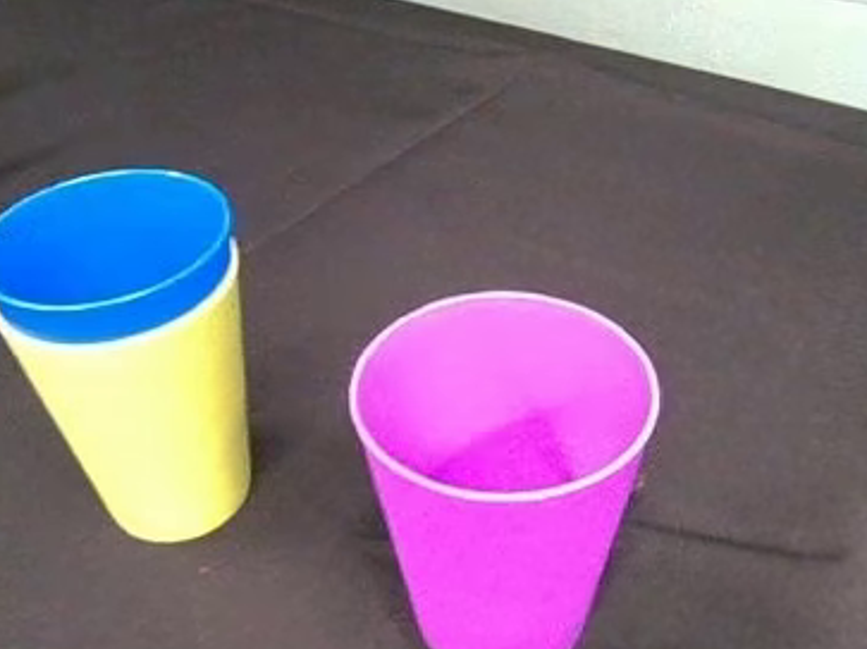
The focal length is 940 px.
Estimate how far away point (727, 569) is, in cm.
25.6
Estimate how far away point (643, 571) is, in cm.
25.8
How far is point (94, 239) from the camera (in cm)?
25.8
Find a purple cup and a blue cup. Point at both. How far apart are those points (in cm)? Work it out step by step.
Purple cup: pixel (502, 404), depth ~ 23.5 cm
Blue cup: pixel (103, 256), depth ~ 26.1 cm
Difference across the image ~ 11.5 cm
Depth difference = 26.1 - 23.5 = 2.6 cm
Total distance = sqrt(difference across the image**2 + depth difference**2) = sqrt(11.5**2 + 2.6**2) = 11.8 cm
